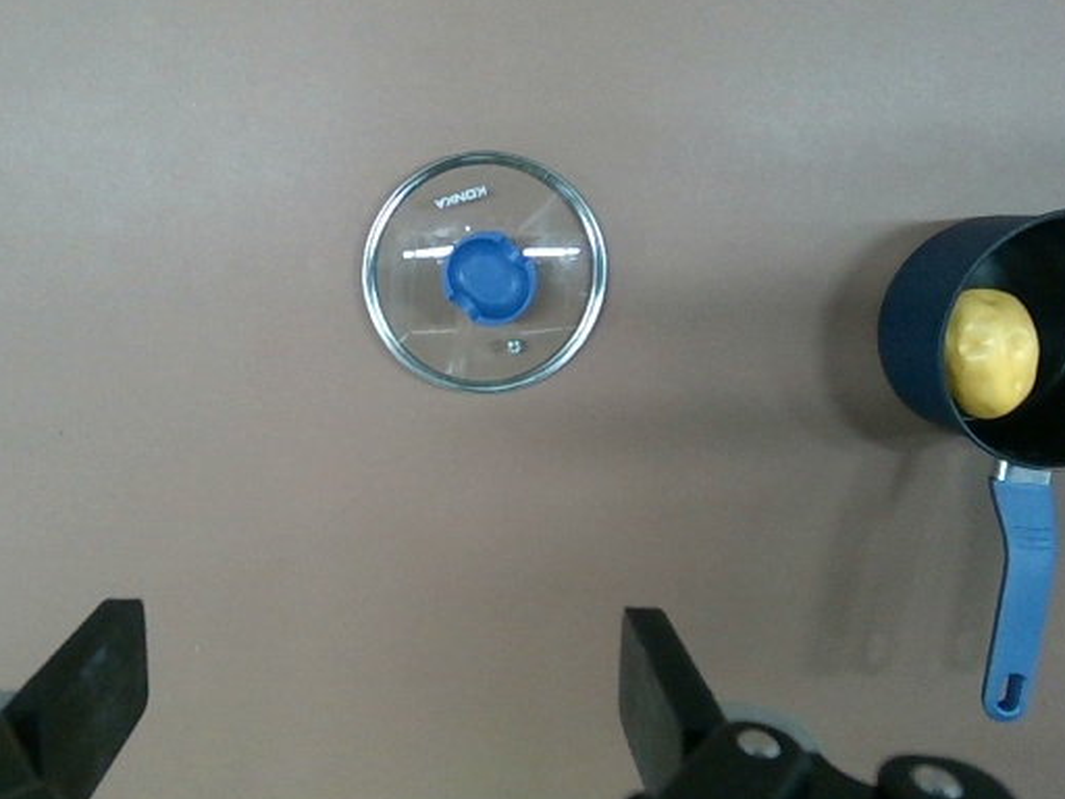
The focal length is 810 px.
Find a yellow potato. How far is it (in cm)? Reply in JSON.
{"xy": [991, 329], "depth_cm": 53.3}
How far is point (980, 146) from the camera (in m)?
0.573
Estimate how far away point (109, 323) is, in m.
0.583
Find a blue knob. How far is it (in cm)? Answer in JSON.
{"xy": [491, 277], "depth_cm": 52.4}
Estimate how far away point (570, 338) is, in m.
0.587
